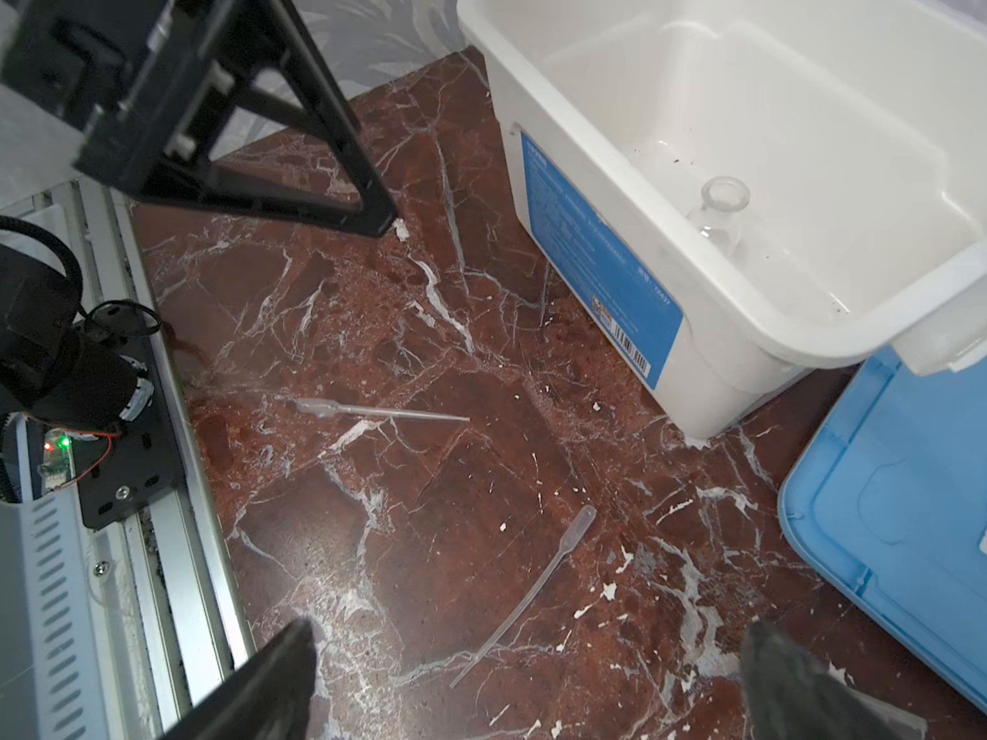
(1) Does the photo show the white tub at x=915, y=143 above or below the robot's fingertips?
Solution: above
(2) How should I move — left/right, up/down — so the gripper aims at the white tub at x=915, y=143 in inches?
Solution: right 10.3in / up 3.7in
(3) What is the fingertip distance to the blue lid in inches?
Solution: about 14.6in
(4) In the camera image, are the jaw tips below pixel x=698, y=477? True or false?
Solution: true
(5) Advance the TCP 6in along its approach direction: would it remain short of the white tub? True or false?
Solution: true
